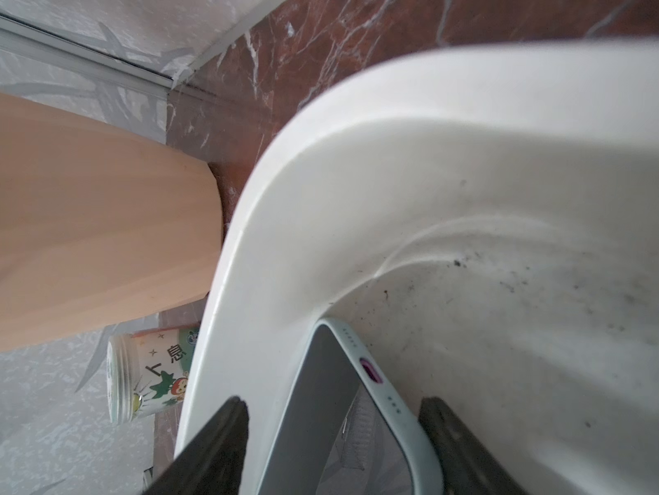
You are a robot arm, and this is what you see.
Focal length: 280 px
the point at column 569, row 289 compared to the flower pot at column 75, row 214, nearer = the point at column 569, row 289
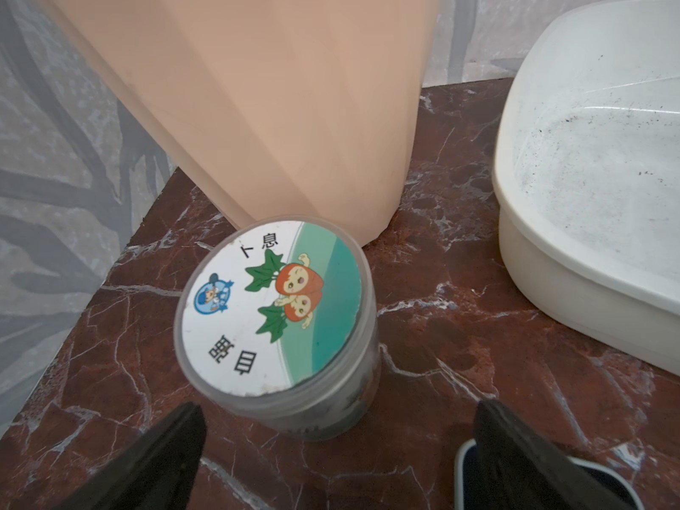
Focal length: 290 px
the point at column 240, row 277 compared to the point at column 421, row 276, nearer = the point at column 240, row 277
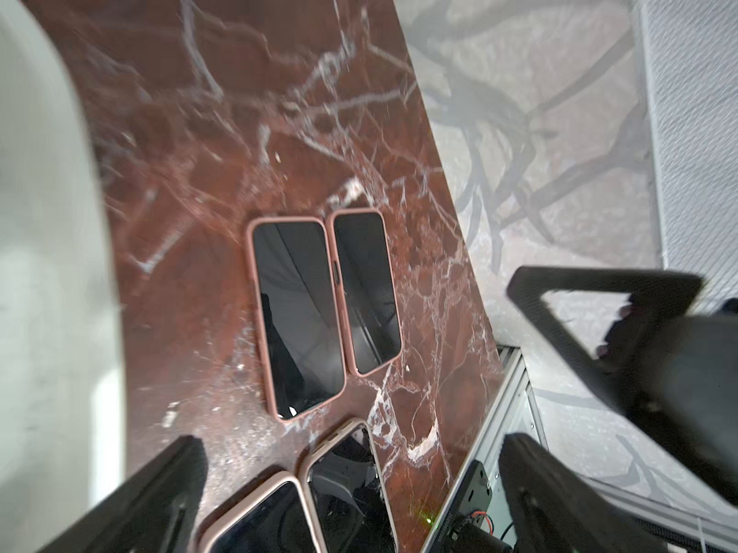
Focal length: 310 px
the point at column 560, row 180 compared to the point at column 309, row 120, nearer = the point at column 309, row 120
